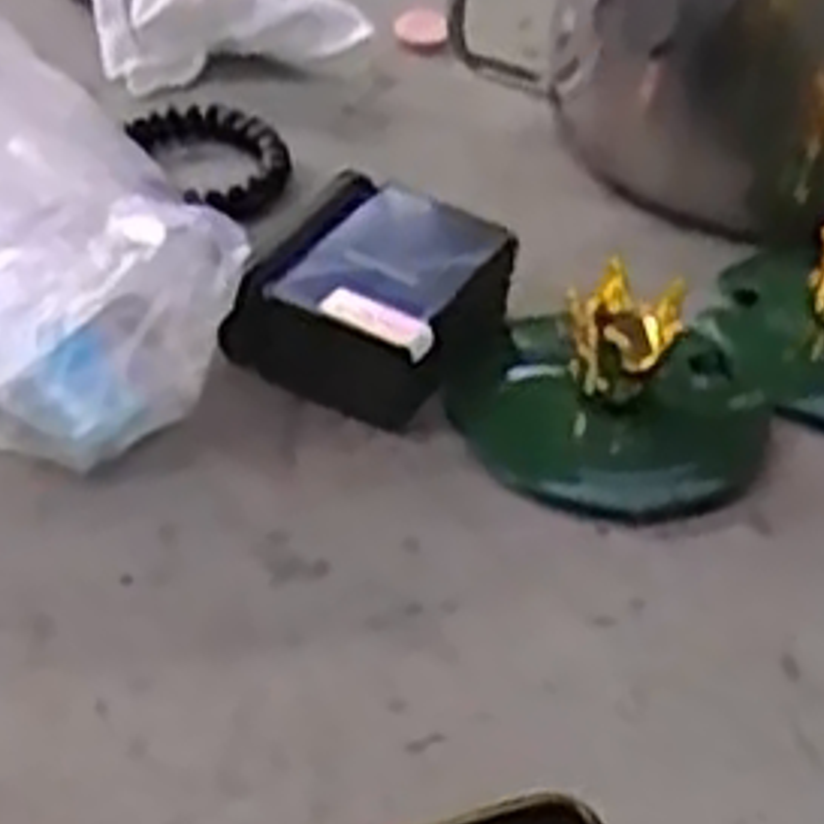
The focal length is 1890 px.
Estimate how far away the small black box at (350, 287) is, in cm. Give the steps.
Endpoints: (266, 250), (487, 348)
Real size ≈ 6.2 cm
Size in the image = sqrt((487 - 266)^2 + (348 - 250)^2) = 242 px
Depth = focal length * real size / size in the image = 1890 * 6.2 / 242 = 48.4 cm
